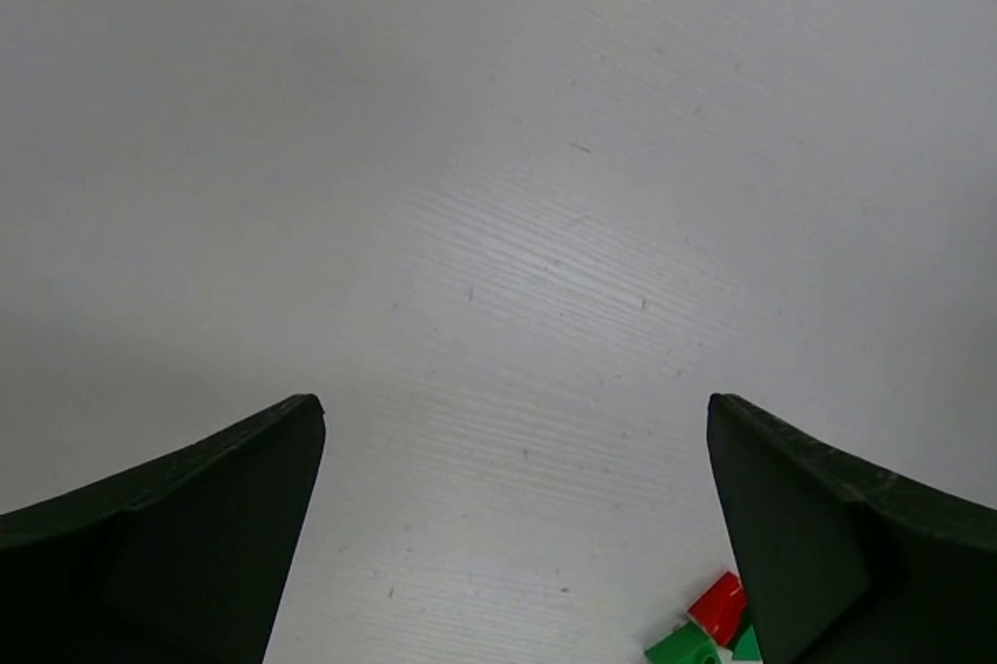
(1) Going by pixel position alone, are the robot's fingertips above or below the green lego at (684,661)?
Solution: Above.
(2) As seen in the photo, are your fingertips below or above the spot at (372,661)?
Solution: Above.
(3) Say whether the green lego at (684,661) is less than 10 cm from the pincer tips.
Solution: No.
